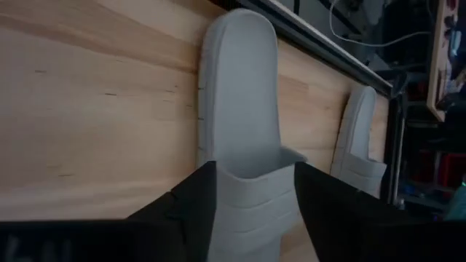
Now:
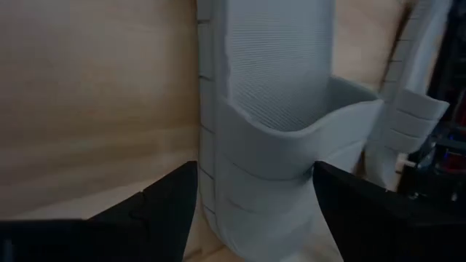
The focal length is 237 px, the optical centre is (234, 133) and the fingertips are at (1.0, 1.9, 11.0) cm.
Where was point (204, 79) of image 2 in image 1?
[199, 149]
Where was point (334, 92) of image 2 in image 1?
[283, 157]
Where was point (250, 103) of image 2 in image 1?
[227, 164]
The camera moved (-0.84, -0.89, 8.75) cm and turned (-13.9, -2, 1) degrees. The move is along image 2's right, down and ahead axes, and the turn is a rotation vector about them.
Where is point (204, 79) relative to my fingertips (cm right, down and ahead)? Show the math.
Same point in image 1: (199, 149)
Lens distortion: small
Without the rotation = (199, 149) rotated by (13.9, 2, -1) degrees = (207, 92)
Parallax in y = 92 - 79 = 13 px
Pixels from centre = 92 - 133 = -41 px
Depth = (focal length * move down - pixels from centre * move ahead) / parallax = (237 * (-0.89) - (-41) * 8.75) / 13 = (-210.93 - (-358.75)) / 13 = 147.82 / 13 = 11.4 cm
Right of the camera = (x - centre x) * depth / focal length = (204 - 234) * 11.4 / 237 = -1.4 cm
Down from the camera = (y - centre y) * depth / focal length = (79 - 133) * 11.4 / 237 = -2.6 cm
From the fingertips = (right, down, depth) - fingertips = (-1.4, -2.6, 11.4) - (1.0, 1.9, 11.0) = (-2.4, -4.5, 0.4) cm
Between the fingers? no
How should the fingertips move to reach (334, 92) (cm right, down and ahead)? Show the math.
Same point in image 1: (283, 157)
Lens distortion: small
Without the rotation = (283, 157) rotated by (13.9, 2, -1) degrees = (292, 98)
Parallax in x = 292 - 334 = -42 px
Pixels from centre = 292 - 234 = 58 px
Depth = (focal length * move right - pixels from centre * move ahead) / parallax = (237 * (-0.84) - 58 * 8.75) / (-42) = (-199.08 - 507.5) / (-42) = -706.58 / (-42) = 16.8 cm
Right of the camera = (x - centre x) * depth / focal length = (334 - 234) * 16.8 / 237 = 7.1 cm
Down from the camera = (y - centre y) * depth / focal length = (92 - 133) * 16.8 / 237 = -2.9 cm
From the fingertips = (right, down, depth) - fingertips = (7.1, -2.9, 16.8) - (1.0, 1.9, 11.0) = (6.1, -4.8, 5.8) cm
Between the fingers? no
